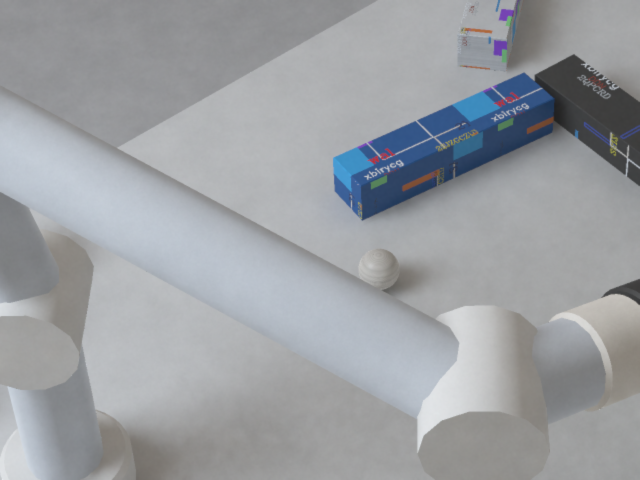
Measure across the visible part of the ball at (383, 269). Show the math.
Real size ~ 3.2 cm
Edges: (361, 258), (397, 276)
Apparent size = sqrt((397 - 361)**2 + (276 - 258)**2) = 40 px
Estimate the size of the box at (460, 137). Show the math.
Real size ~ 20.4 cm
Edges: (337, 193), (551, 96)
Apparent size = sqrt((551 - 337)**2 + (193 - 96)**2) = 235 px
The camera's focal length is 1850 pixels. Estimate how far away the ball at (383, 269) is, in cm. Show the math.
Distance from the camera = focal length * real size / apparent size = 1850 * 3.2 / 40 = 148.0 cm
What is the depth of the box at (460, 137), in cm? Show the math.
Distance from the camera = focal length * real size / apparent size = 1850 * 20.4 / 235 = 160.6 cm
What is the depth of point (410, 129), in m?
1.569
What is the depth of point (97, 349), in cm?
146.0
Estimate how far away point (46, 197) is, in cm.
107.0
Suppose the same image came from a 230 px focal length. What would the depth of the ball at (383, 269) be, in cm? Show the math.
Distance from the camera = focal length * real size / apparent size = 230 * 3.2 / 40 = 18.4 cm
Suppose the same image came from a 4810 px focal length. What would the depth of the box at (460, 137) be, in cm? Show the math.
Distance from the camera = focal length * real size / apparent size = 4810 * 20.4 / 235 = 417.5 cm
